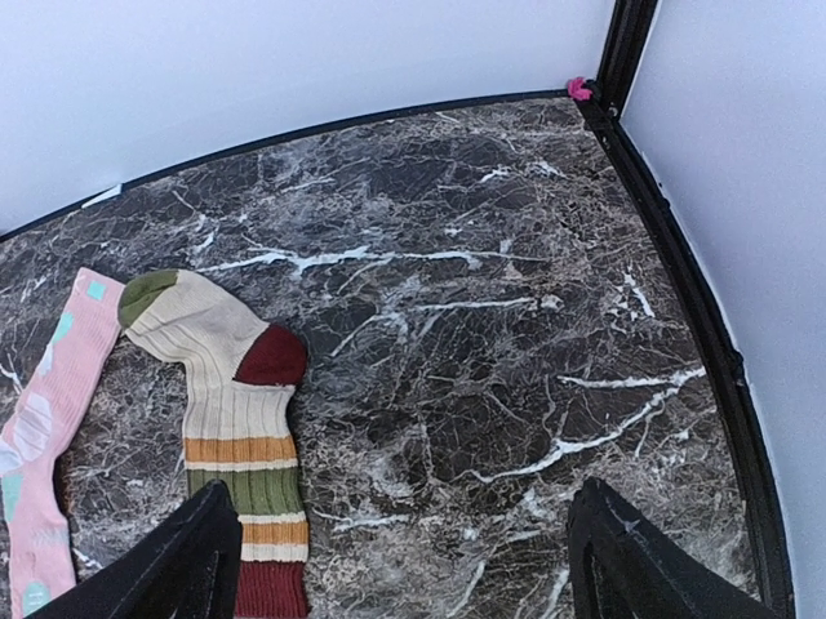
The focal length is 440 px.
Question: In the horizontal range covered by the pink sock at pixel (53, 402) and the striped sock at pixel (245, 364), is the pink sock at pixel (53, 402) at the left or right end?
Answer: Left.

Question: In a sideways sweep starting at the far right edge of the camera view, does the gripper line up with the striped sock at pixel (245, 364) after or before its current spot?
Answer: After.

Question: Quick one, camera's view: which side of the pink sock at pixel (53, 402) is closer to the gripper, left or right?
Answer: Right.

